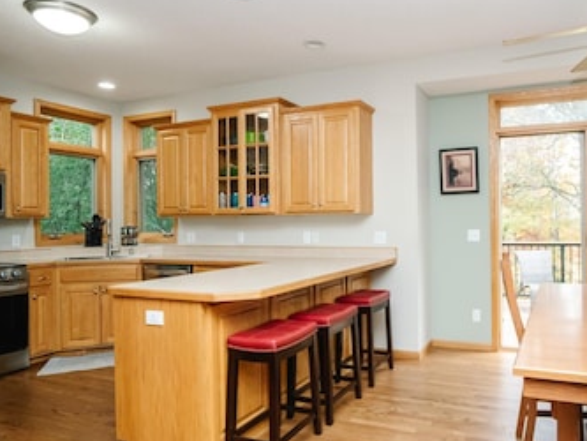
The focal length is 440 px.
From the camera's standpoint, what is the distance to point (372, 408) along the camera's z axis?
9.68ft

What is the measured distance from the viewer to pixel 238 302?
2589 mm

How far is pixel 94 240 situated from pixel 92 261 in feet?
2.10

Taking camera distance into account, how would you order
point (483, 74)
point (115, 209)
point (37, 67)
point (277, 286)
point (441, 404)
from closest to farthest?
1. point (277, 286)
2. point (441, 404)
3. point (483, 74)
4. point (37, 67)
5. point (115, 209)

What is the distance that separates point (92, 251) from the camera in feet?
17.9

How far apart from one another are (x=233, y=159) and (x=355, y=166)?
4.45 feet

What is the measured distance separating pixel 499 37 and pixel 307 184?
2099 mm

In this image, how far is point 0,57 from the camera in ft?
15.0

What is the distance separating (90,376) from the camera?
4154 mm

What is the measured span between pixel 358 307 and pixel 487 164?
1894 millimetres

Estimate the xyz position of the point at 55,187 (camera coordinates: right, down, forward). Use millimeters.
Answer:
(-2464, -362, 5554)

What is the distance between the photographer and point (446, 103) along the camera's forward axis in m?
4.14

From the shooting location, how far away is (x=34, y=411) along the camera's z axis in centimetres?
346

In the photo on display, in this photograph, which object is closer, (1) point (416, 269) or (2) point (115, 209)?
(1) point (416, 269)

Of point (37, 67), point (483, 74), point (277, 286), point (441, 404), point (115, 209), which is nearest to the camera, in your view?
point (277, 286)

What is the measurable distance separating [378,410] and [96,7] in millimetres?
3317

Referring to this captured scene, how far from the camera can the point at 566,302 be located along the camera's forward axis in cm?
217

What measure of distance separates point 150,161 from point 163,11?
9.12 ft

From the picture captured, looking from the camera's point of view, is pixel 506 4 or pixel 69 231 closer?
pixel 506 4

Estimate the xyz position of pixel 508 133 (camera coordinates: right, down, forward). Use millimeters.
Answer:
(2062, -832, 3867)

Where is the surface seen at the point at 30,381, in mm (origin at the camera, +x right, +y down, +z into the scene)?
(-2008, 1296, 4158)

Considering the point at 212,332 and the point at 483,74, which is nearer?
the point at 212,332

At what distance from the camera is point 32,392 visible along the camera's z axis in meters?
3.88
